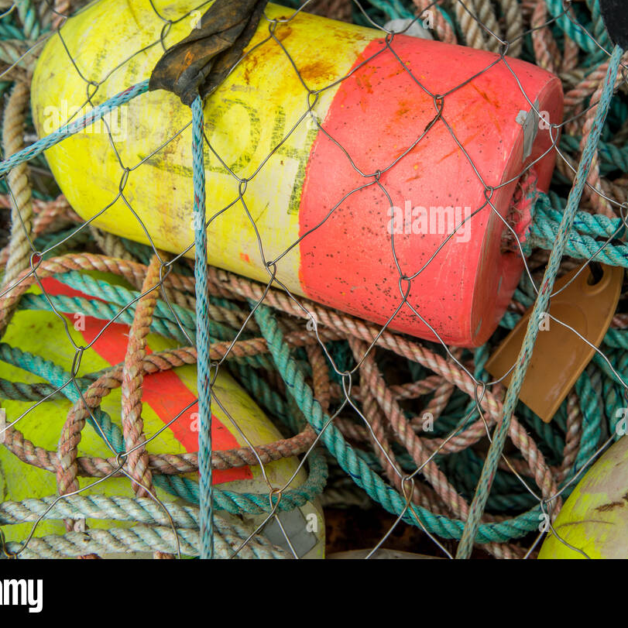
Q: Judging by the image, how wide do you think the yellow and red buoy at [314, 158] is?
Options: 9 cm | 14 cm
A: 14 cm
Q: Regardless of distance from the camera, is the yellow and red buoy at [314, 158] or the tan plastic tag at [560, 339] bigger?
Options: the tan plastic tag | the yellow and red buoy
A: the yellow and red buoy
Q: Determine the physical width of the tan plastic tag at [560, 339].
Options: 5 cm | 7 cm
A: 5 cm
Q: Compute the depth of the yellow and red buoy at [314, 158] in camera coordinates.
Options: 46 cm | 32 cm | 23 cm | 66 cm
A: 46 cm
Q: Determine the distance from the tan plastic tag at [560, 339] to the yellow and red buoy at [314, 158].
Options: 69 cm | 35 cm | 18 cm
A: 18 cm
